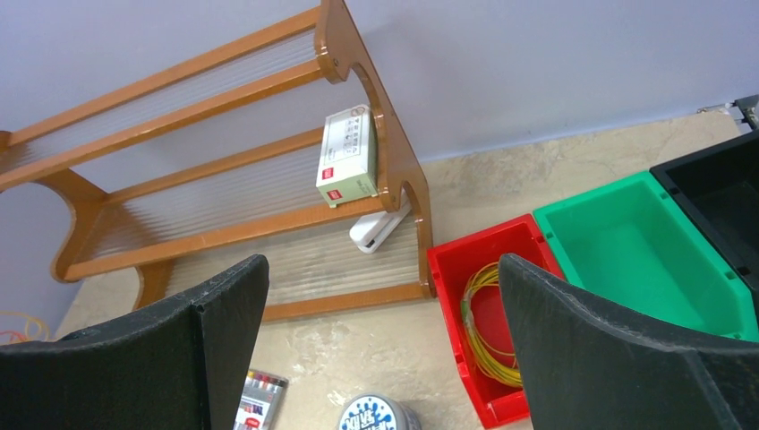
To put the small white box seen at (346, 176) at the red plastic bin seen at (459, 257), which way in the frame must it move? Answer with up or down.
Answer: Down
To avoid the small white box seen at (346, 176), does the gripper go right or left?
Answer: Right
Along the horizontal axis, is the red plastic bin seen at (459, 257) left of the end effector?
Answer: No
